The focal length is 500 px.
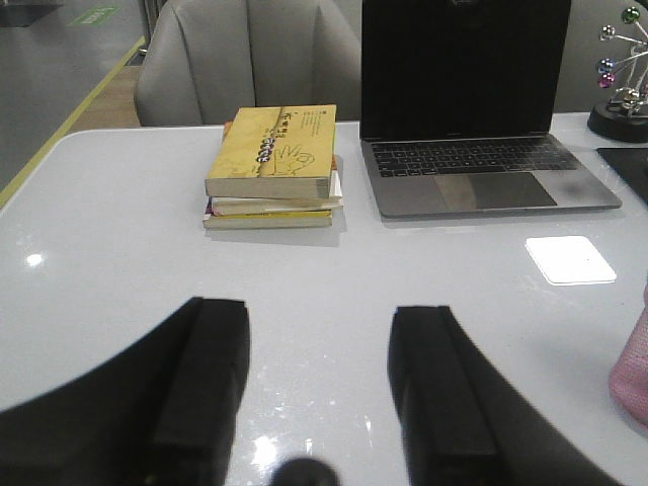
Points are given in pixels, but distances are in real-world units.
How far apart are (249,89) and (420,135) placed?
1.524 feet

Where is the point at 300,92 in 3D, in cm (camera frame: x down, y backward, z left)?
(-27.9, -108.3, 5.3)

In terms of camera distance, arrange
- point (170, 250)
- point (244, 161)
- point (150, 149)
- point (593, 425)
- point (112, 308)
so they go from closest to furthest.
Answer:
point (593, 425)
point (112, 308)
point (170, 250)
point (244, 161)
point (150, 149)

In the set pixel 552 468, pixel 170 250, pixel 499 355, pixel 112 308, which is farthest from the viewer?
pixel 170 250

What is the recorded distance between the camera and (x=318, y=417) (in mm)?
391

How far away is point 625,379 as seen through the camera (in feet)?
1.31

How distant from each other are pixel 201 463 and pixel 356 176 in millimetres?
638

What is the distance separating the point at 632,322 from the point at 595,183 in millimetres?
247

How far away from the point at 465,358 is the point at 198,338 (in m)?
0.05

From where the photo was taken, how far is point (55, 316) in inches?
19.01

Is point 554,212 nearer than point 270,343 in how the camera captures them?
No

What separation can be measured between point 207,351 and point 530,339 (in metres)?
0.43

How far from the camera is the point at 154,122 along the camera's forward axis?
0.97 metres

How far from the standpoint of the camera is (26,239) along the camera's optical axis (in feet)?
1.91

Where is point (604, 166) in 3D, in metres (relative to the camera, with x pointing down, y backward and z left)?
(-0.078, -0.720, -0.403)

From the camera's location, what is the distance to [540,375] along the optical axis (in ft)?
1.39

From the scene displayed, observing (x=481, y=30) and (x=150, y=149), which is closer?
(x=481, y=30)

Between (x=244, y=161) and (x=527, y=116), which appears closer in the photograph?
(x=244, y=161)

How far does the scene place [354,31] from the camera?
3.447ft

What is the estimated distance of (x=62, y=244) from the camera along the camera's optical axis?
0.58 metres

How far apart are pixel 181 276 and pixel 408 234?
0.857 ft

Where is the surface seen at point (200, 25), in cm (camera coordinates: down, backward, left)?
(-39.3, -100.9, 25.0)

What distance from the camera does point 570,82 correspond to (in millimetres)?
1003
